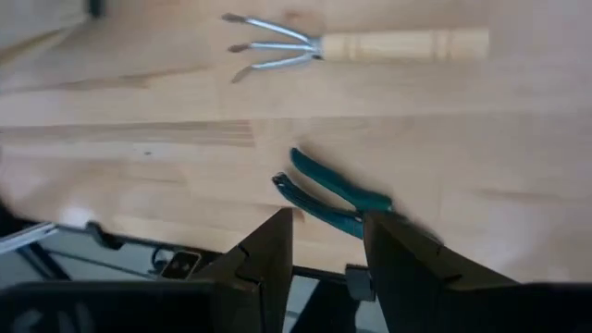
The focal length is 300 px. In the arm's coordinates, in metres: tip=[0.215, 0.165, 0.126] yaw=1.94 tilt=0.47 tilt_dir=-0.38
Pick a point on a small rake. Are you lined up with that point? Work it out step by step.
Small rake: at (351, 45)
Going straight down, the gripper lands at: (375, 82)
Offset right in the image: about -0.018 m
Offset up in the image: about 0.024 m
Image right, in the arm's axes = (cos(yaw), sin(yaw)) = (cos(1.94), sin(1.94)) = (-0.361, 0.933)
Image up, in the arm's axes = (-sin(yaw), cos(yaw)) = (-0.933, -0.361)
Move = offset right * image right + offset up * image up = -0.018 * (-0.361, 0.933) + 0.024 * (-0.933, -0.361) = (-0.016, -0.025) m
Goal = tip + move = (0.215, 0.165) + (-0.016, -0.025) = (0.199, 0.140) m
Length of the move = sqrt((-0.016)^2 + (-0.025)^2) = 0.030 m
Lined up (within 0.02 m)? 0.030 >= 0.02, so no
